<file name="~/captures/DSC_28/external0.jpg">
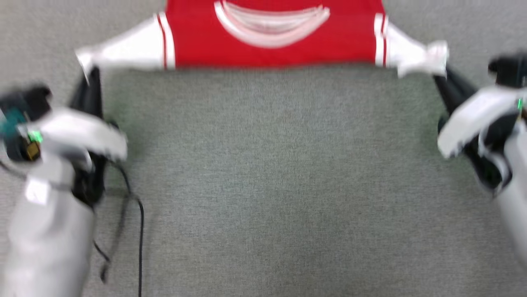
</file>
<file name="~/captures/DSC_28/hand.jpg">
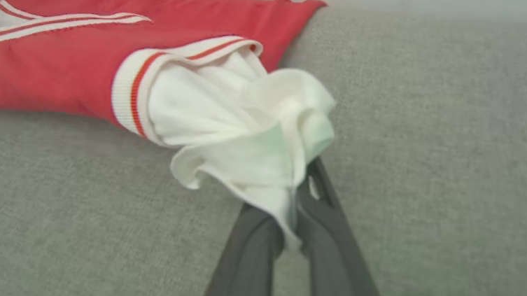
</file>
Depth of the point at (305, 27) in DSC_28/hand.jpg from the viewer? 22.9 centimetres
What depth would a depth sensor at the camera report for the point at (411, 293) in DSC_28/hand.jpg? 12.1 centimetres
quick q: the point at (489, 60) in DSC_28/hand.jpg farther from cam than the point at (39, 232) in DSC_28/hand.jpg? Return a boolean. True
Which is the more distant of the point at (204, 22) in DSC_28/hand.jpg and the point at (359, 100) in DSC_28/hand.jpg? The point at (204, 22) in DSC_28/hand.jpg
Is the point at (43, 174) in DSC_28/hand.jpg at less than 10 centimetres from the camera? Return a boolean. False
